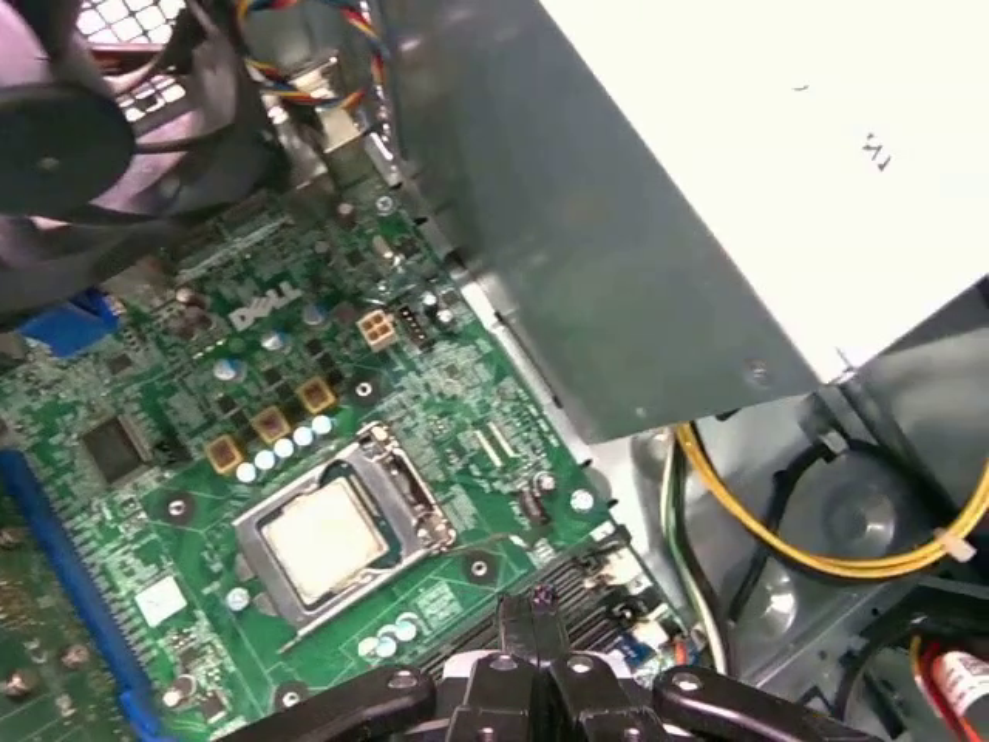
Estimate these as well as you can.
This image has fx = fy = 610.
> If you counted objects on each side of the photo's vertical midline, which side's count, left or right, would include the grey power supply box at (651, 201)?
right
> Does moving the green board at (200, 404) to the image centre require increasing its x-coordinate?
yes
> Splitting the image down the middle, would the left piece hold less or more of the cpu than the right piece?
more
